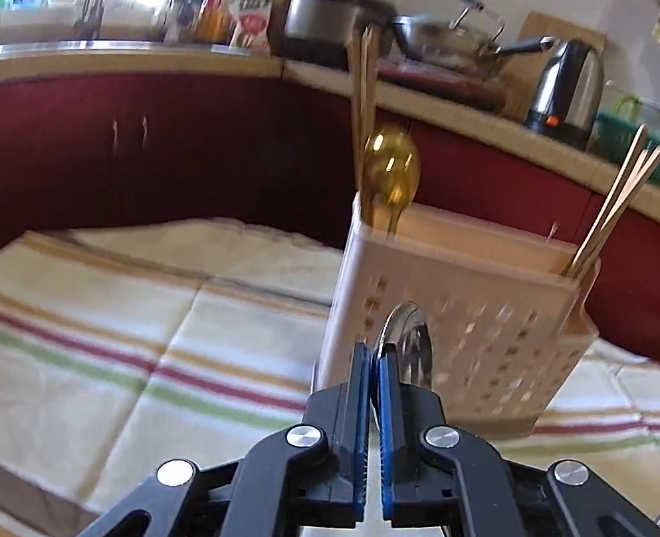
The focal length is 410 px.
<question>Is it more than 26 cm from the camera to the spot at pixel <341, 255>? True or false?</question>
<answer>true</answer>
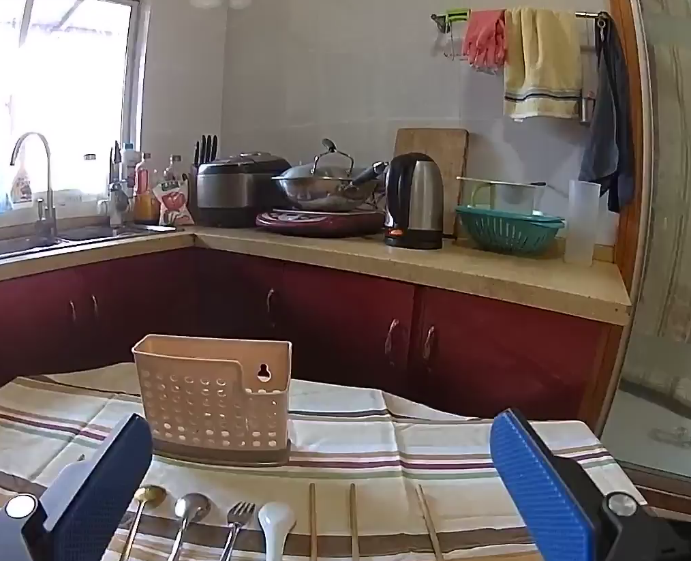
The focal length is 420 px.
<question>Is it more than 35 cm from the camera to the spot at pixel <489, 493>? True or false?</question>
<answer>true</answer>
